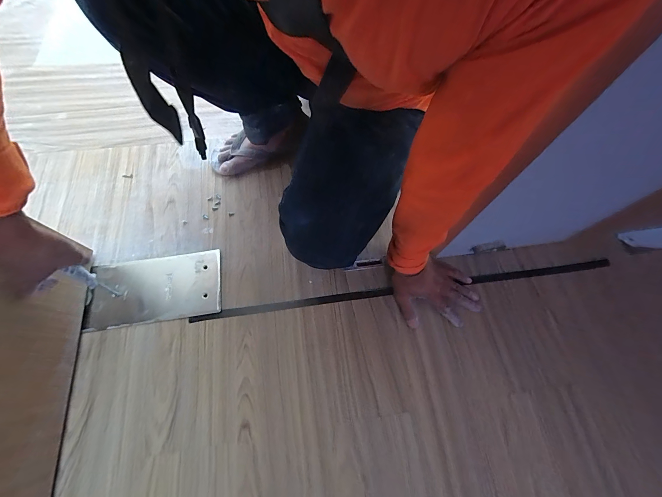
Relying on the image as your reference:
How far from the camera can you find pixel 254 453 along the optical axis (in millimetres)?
454

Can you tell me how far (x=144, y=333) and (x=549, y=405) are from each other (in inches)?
28.81

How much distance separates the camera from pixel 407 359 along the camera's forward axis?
0.518m

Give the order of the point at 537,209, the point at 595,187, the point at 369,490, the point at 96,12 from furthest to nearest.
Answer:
the point at 537,209
the point at 595,187
the point at 369,490
the point at 96,12

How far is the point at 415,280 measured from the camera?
55.0 cm

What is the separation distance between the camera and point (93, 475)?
43.5 centimetres

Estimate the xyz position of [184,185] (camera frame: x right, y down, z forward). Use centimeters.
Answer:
(-33.1, -14.2, 64.6)

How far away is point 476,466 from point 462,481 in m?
0.033

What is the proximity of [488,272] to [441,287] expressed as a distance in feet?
0.405

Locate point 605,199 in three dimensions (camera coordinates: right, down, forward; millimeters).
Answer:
(492, -87, 510)

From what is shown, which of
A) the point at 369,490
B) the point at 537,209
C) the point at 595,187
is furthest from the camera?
the point at 537,209

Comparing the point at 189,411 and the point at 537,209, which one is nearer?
the point at 189,411

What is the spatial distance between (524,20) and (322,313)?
0.477m

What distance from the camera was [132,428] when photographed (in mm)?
462

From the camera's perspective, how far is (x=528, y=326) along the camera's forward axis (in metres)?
0.559

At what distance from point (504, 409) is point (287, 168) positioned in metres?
0.650

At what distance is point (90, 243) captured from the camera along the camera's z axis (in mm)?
576

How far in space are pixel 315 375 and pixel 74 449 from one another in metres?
0.391

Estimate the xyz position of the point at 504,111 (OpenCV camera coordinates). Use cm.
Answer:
(15.1, -11.9, 24.8)

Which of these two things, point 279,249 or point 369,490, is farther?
point 279,249

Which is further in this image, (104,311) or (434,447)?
(104,311)

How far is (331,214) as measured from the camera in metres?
0.481

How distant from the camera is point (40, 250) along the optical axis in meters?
0.337
